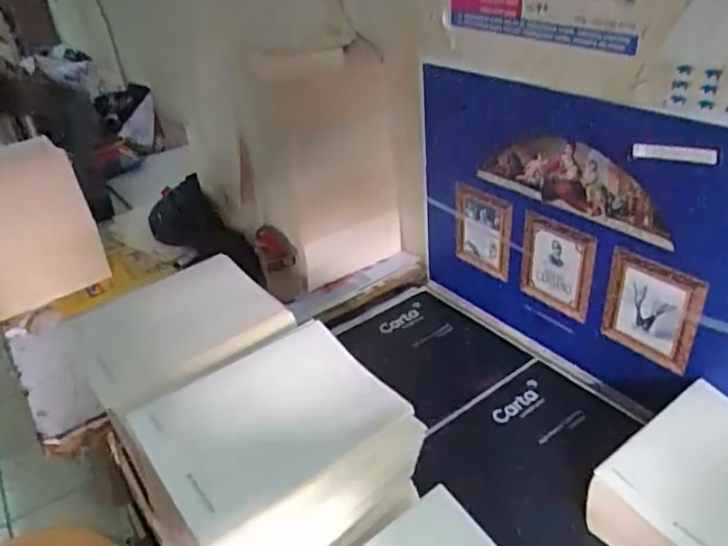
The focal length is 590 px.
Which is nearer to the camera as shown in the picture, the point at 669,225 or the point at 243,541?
the point at 243,541

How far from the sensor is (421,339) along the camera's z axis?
43.46 inches

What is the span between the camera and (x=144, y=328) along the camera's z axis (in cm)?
71.3

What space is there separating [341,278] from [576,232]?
1.604 ft

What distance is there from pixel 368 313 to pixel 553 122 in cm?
49.9

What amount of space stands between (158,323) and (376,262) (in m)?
0.615

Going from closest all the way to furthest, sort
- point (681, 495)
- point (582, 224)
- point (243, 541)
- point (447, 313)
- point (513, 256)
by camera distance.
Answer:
point (243, 541) < point (681, 495) < point (582, 224) < point (513, 256) < point (447, 313)

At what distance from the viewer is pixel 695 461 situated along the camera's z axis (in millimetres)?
676

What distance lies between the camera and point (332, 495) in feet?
1.776

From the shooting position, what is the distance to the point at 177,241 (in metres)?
1.341

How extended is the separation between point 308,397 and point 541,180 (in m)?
0.552

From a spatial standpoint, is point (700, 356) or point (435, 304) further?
point (435, 304)

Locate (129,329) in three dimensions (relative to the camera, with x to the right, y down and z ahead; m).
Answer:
(-0.283, 0.068, 0.712)

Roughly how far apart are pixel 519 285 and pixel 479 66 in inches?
15.52

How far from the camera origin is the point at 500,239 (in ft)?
3.479

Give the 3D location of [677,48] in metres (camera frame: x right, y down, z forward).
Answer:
(0.364, -0.261, 0.687)

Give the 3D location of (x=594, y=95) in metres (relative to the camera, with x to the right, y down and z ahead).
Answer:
(0.319, -0.246, 0.819)

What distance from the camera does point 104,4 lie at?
1951 millimetres

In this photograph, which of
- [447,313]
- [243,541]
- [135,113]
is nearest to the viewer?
[243,541]

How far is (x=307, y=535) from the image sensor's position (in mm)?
538

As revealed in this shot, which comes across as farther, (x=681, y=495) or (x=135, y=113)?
(x=135, y=113)

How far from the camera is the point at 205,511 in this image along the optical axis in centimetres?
48.6

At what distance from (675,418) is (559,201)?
0.360m
